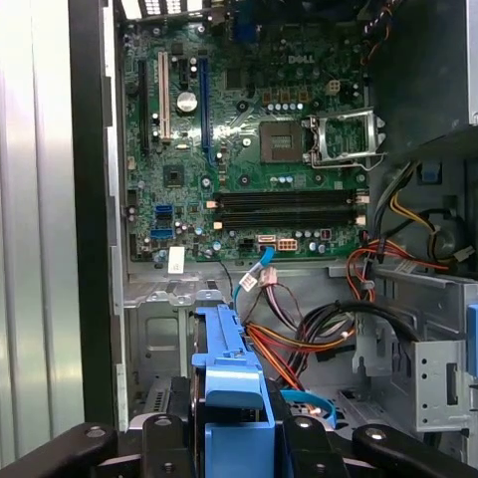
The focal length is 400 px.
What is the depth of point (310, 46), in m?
0.394
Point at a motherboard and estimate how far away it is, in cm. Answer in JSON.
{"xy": [225, 186], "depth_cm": 39.8}
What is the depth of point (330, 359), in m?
0.419
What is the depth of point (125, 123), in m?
0.397
